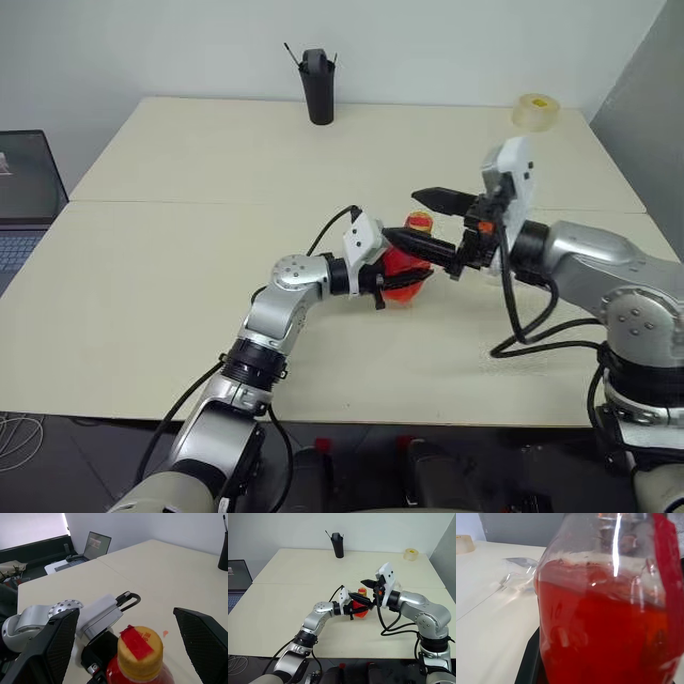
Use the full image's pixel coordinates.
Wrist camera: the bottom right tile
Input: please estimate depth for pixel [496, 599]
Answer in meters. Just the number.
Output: 0.284
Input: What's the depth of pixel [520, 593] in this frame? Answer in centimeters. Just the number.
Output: 30.0
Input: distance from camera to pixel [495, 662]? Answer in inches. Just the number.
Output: 6.7
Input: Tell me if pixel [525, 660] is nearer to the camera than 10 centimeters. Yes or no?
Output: yes
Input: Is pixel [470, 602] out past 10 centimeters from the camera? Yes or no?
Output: yes
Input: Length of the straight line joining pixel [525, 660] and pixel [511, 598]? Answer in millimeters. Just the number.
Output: 246
